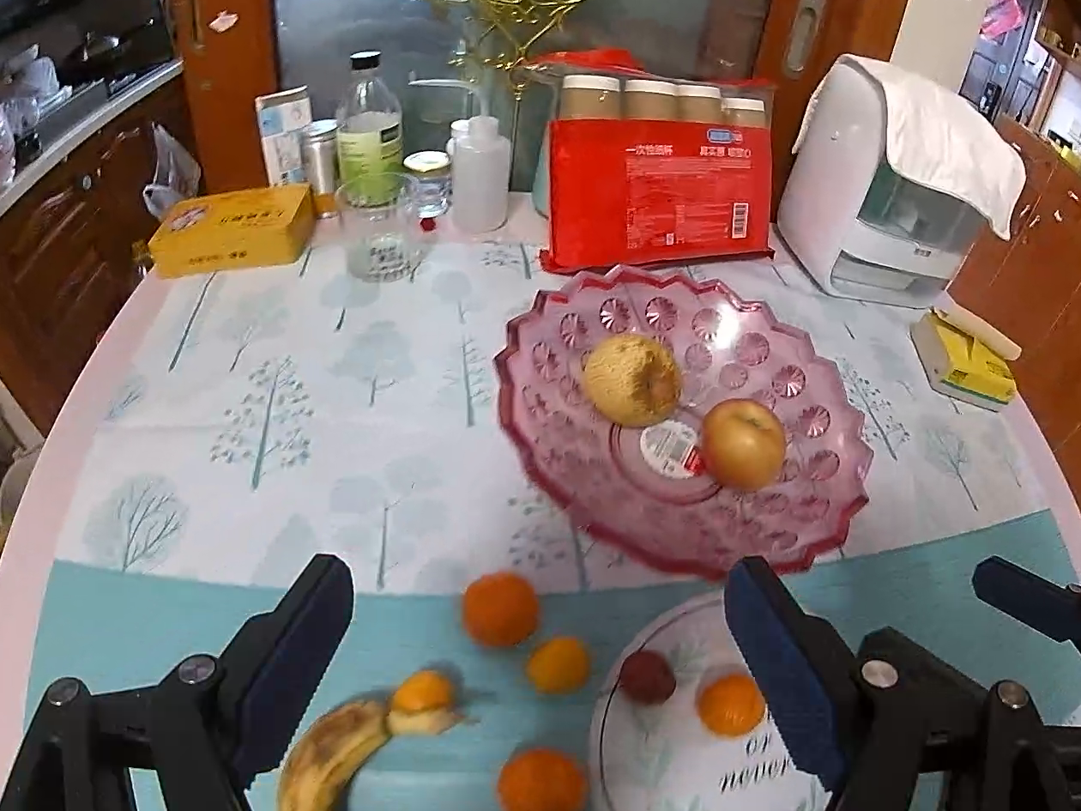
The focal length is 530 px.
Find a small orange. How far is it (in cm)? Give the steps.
Pixel: (499, 604)
Opposite edges: (461, 609), (539, 609)
Size in the image = 539 - 461 = 78 px
True size ≈ 4.2 cm
Depth = focal length × true size / size in the image = 530 × 4.2 / 78 = 28.5 cm
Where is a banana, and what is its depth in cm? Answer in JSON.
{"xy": [347, 735], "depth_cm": 21.9}
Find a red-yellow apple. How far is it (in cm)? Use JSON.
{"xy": [742, 433], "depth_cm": 33.4}
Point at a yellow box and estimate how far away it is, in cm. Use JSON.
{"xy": [246, 228], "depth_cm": 46.4}
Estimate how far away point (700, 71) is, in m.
0.558
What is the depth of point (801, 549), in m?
0.274
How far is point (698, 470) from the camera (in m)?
0.380
